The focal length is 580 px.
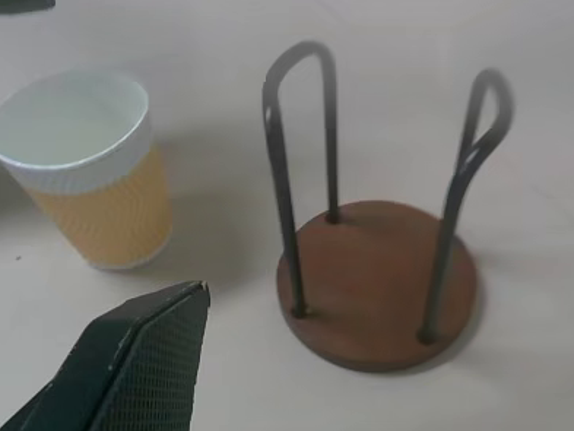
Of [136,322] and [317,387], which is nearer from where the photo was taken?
[136,322]

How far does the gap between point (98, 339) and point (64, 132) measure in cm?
25.3

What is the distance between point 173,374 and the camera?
8.5cm

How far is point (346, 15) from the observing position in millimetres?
488

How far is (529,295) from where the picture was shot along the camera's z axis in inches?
11.30

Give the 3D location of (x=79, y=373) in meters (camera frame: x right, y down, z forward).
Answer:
(-0.024, 0.019, 0.069)

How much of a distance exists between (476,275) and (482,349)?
4.4 centimetres

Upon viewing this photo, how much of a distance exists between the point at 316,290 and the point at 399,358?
5.7cm

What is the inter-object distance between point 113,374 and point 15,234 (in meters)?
0.32

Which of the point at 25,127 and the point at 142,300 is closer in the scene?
the point at 142,300

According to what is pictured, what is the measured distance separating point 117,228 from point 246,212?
74 mm

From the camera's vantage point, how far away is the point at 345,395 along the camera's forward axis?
262 mm

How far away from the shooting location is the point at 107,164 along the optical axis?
0.27 m

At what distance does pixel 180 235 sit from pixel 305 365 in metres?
0.11

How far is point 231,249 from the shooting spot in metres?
0.33

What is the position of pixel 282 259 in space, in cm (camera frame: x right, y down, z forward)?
(-0.2, 2.4, 31.5)

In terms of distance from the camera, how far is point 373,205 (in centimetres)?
33.4

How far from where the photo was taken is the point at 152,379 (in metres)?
0.08

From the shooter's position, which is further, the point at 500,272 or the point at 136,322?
the point at 500,272

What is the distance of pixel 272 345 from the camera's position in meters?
0.28

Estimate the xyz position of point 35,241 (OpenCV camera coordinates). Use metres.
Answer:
(-0.144, 0.016, 0.348)
